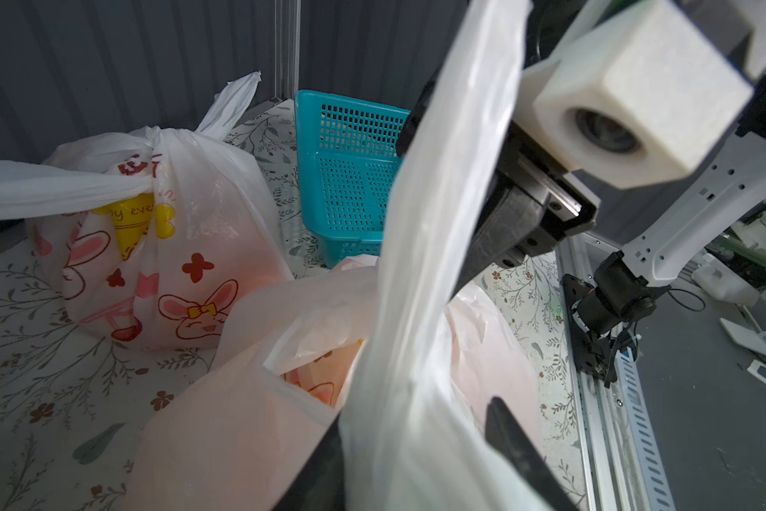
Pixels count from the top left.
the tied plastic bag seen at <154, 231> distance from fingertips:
29 cm
